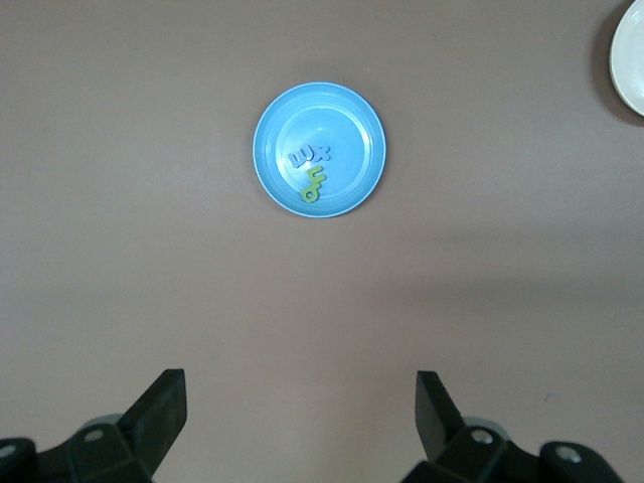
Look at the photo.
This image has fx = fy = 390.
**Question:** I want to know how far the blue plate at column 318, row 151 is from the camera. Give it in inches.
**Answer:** 23.6

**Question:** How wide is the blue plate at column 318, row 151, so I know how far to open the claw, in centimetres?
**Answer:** 19.7

